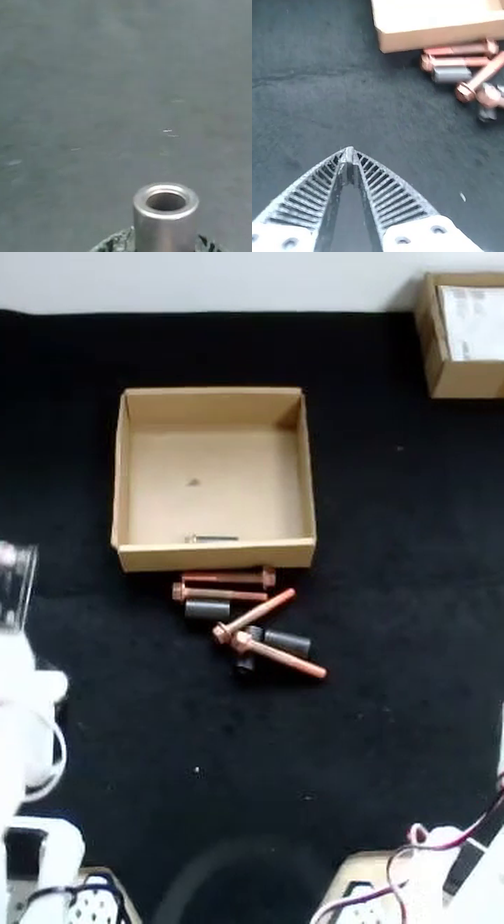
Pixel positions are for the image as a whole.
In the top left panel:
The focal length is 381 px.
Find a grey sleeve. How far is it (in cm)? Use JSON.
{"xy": [165, 239], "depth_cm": 11.1}
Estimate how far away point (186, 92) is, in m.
0.238
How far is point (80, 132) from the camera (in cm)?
22.5
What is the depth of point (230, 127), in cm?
24.3
